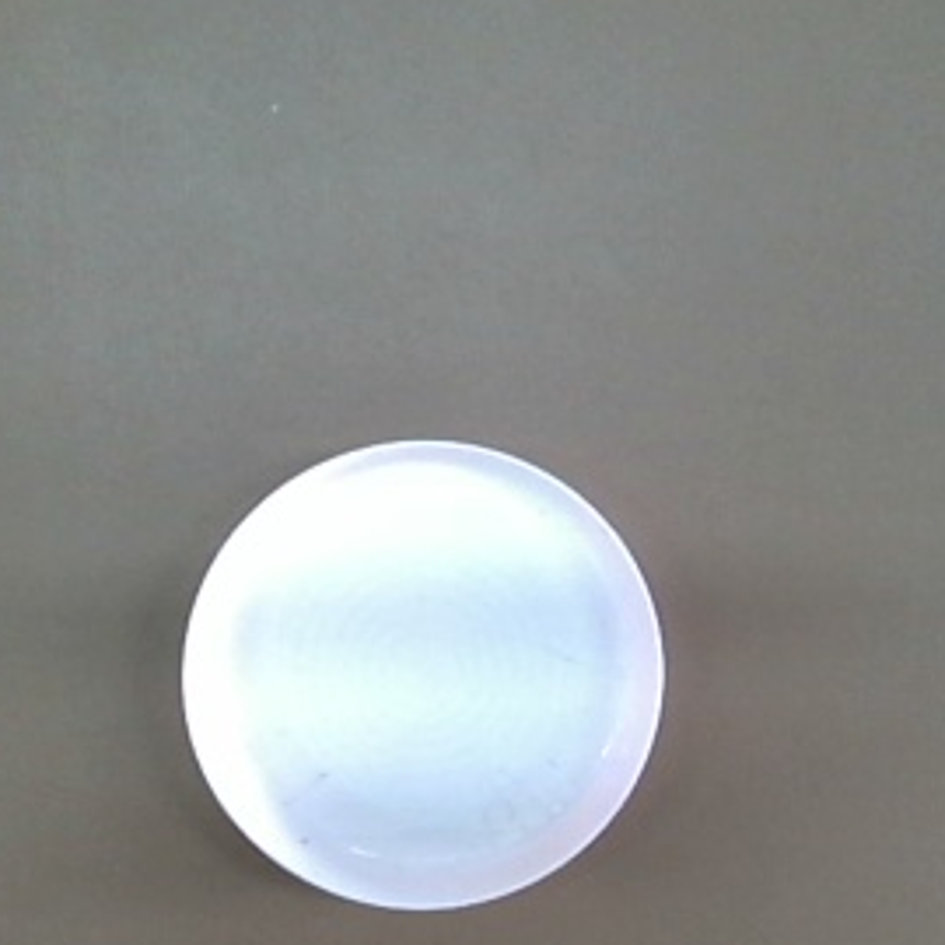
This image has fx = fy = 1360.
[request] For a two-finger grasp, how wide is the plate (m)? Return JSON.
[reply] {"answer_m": 0.186}
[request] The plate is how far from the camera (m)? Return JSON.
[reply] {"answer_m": 0.535}
